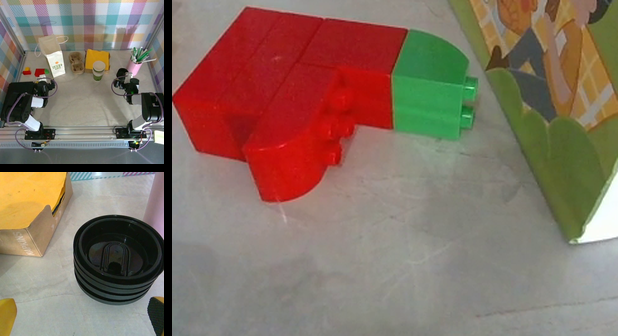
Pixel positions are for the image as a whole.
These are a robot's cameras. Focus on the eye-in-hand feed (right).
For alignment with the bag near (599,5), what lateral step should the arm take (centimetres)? Around 5.6 centimetres to the right.
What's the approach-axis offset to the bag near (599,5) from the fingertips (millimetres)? Approximately 76 millimetres.
